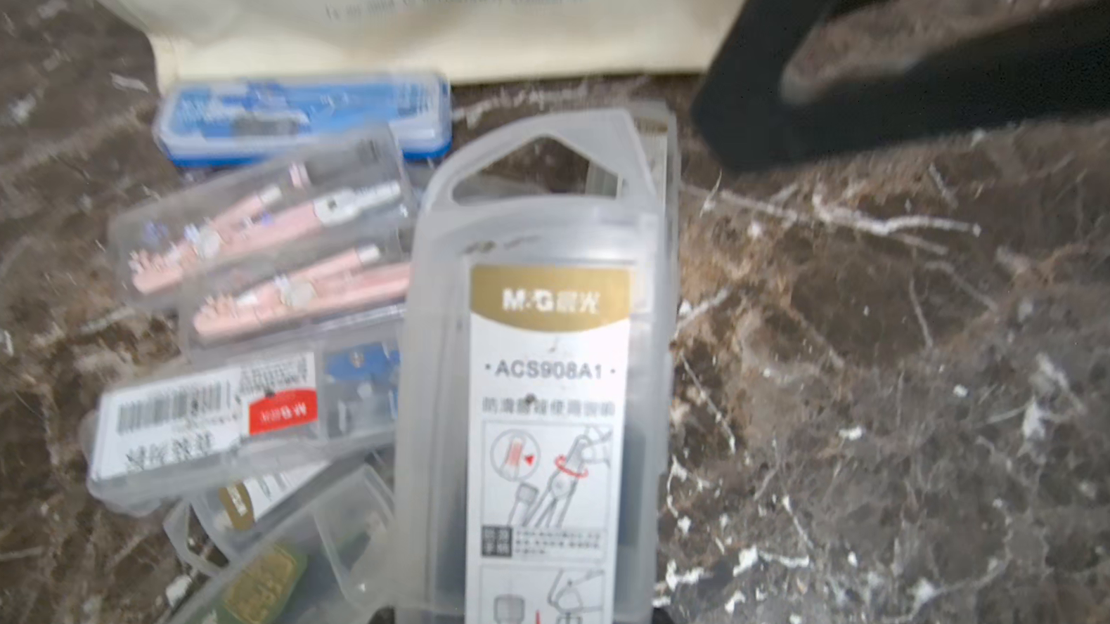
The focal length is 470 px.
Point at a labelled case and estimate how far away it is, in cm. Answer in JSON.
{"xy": [599, 235], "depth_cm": 6.9}
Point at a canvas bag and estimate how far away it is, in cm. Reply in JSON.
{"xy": [472, 13], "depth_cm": 26.1}
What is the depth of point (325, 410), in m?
0.17
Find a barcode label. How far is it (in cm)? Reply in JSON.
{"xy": [190, 402], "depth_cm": 16.9}
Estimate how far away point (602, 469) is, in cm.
7.1
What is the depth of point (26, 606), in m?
0.18
